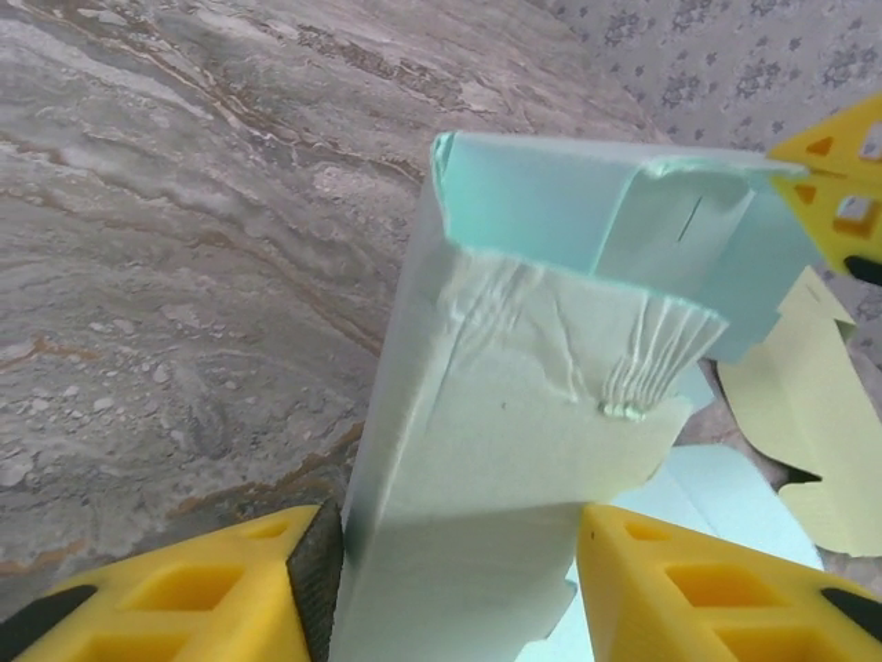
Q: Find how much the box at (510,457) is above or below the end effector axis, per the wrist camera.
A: 21 mm up.
